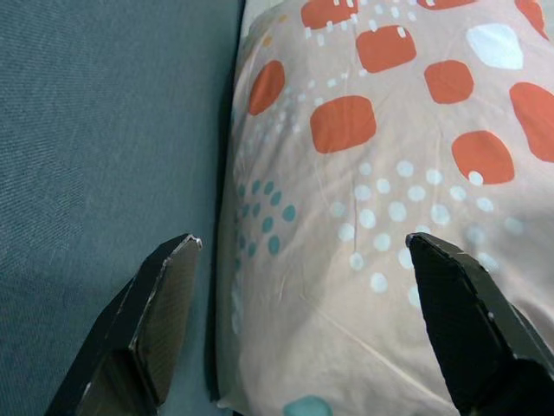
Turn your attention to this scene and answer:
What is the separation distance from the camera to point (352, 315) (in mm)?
251

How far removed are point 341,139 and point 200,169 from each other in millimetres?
145

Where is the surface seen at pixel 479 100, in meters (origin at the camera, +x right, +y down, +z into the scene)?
(0.167, -0.093, 0.299)

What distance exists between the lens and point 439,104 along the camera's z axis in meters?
0.303

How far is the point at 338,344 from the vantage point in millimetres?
249

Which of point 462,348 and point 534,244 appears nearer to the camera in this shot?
point 462,348

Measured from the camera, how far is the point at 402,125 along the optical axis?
0.990ft

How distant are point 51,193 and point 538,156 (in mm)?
328

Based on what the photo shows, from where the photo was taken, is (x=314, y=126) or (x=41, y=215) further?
(x=314, y=126)

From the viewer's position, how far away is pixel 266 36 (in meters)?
0.408

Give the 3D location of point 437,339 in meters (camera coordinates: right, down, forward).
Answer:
(0.039, 0.033, 0.090)

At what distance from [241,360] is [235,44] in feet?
1.568

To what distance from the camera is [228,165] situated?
0.435m

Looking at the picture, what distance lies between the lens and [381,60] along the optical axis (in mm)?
336

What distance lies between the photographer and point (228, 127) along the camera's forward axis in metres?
0.494

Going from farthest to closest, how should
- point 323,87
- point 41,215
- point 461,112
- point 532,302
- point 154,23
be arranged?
point 323,87 > point 461,112 > point 154,23 > point 532,302 > point 41,215

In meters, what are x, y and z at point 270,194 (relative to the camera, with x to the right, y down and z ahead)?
(-0.011, -0.014, 0.326)

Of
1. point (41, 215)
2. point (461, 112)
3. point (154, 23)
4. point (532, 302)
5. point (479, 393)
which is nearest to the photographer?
point (479, 393)

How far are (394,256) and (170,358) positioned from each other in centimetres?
20.5

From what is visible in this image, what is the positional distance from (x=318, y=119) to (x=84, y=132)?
211mm

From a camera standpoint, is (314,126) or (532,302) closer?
(532,302)

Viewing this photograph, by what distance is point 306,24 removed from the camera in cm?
38.2

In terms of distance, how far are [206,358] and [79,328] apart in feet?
0.772
